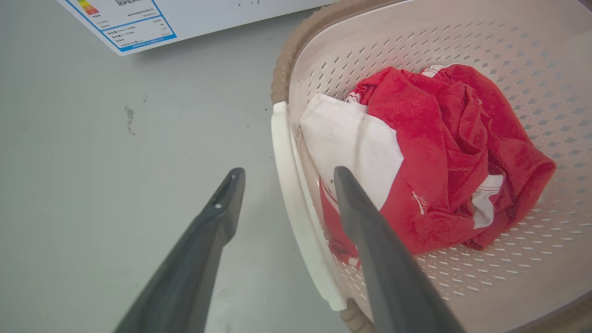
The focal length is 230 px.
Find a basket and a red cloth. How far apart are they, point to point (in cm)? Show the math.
Basket: pixel (514, 285), depth ≈ 16.7 cm
Red cloth: pixel (463, 140), depth ≈ 22.4 cm
Gap across the image ≈ 11.7 cm
Depth gap = 22.4 - 16.7 = 5.7 cm
Straight-line distance = √(gap across the image² + depth gap²) = √(11.7² + 5.7²) = 13.0 cm
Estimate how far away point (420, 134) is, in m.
0.224
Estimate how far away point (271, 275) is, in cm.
26.6
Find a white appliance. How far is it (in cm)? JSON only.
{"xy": [136, 26], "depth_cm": 26.5}
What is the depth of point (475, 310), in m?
0.153
